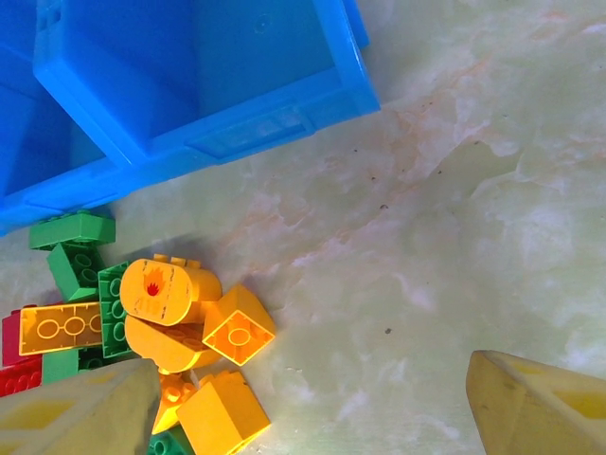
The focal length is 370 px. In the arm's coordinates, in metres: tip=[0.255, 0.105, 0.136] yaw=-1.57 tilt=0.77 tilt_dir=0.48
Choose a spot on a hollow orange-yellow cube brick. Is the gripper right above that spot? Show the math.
Hollow orange-yellow cube brick: pixel (222, 417)
Spot straight below the gripper: (405, 339)
Gap right in the image ≈ -0.098 m
Gap up in the image ≈ -0.041 m
Image right, in the arm's axes = (cos(yaw), sin(yaw)) = (cos(-1.57), sin(-1.57)) = (0.001, -1.000)
Image up, in the arm's axes = (-sin(yaw), cos(yaw)) = (1.000, 0.001)
Move = gap right * image right + gap up * image up = -0.098 * (0.001, -1.000) + (-0.041) * (1.000, 0.001) = (-0.041, 0.098) m
New position = tip + move = (0.255, 0.105) + (-0.041, 0.098) = (0.214, 0.203) m
Distance to move = sqrt((-0.041)^2 + 0.098^2) = 0.106 m
Lined up (within 0.02 m)? 0.106 >= 0.02, so no
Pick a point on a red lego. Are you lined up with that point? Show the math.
Red lego: pixel (17, 378)
Spot straight below the gripper: (405, 339)
Gap right in the image ≈ -0.304 m
Gap up in the image ≈ -0.031 m
Image right, in the arm's axes = (cos(yaw), sin(yaw)) = (cos(-1.57), sin(-1.57)) = (0.001, -1.000)
Image up, in the arm's axes = (-sin(yaw), cos(yaw)) = (1.000, 0.001)
Move = gap right * image right + gap up * image up = -0.304 * (0.001, -1.000) + (-0.031) * (1.000, 0.001) = (-0.031, 0.304) m
New position = tip + move = (0.255, 0.105) + (-0.031, 0.304) = (0.224, 0.409) m
Distance to move = sqrt((-0.031)^2 + 0.304^2) = 0.306 m
Lined up (within 0.02 m)? 0.306 >= 0.02, so no
